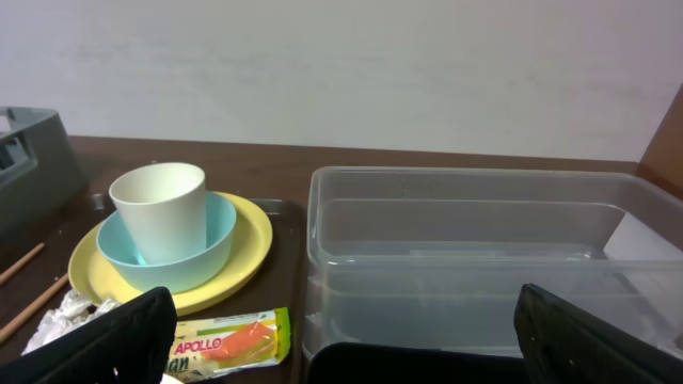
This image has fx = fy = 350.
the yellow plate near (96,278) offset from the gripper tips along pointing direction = 169 millimetres
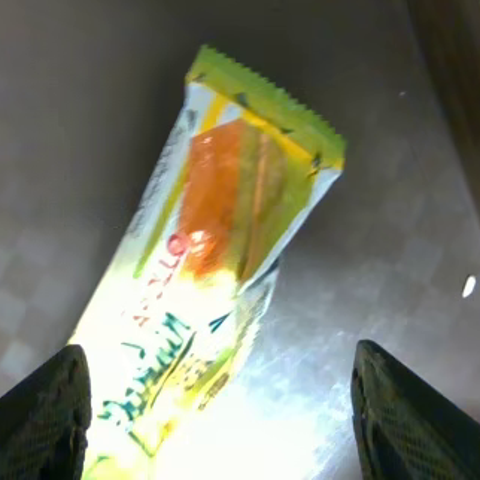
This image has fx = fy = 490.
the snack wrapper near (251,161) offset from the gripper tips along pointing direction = 48 millimetres
